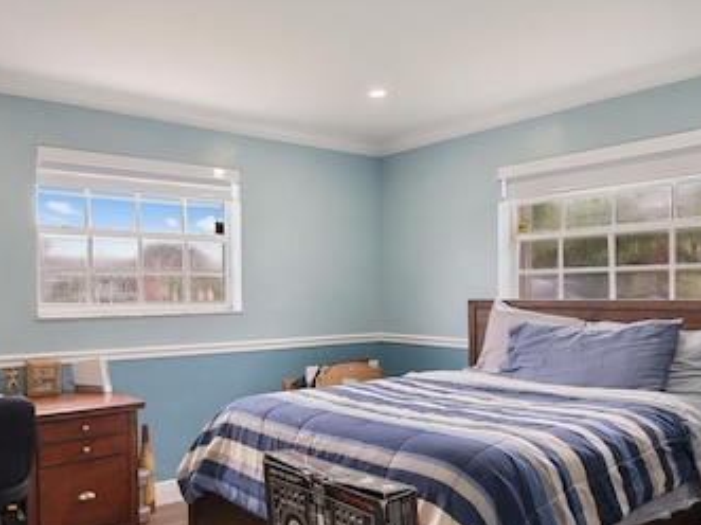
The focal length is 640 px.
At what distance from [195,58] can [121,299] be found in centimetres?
156

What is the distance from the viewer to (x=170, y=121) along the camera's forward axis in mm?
3927

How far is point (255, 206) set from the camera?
14.2 feet

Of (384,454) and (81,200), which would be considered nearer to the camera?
(384,454)

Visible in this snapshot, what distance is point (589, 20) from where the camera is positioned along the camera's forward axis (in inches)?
115

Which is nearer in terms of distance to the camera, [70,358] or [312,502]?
[312,502]

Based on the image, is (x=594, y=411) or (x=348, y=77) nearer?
(x=594, y=411)

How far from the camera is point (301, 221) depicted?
181 inches

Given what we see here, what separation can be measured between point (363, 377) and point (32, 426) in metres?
2.53

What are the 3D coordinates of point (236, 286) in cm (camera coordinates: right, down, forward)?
(-78, 17, 425)

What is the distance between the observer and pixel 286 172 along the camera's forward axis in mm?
4524

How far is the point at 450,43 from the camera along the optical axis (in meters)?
3.11

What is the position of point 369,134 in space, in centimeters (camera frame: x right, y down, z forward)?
(12, -95, 484)

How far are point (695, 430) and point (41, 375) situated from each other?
3043 millimetres

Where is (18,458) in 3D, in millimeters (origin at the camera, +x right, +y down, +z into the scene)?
(-1331, 783, 2408)

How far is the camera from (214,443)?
8.98ft

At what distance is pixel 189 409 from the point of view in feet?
12.9

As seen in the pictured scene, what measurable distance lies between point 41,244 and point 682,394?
11.1 ft

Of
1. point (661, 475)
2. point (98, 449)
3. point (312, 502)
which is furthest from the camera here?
point (98, 449)

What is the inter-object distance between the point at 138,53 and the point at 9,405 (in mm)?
1742

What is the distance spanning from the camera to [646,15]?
115 inches

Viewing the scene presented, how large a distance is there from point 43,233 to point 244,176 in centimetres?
137

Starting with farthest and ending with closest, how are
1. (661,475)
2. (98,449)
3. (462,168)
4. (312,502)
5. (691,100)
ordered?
1. (462,168)
2. (691,100)
3. (98,449)
4. (661,475)
5. (312,502)
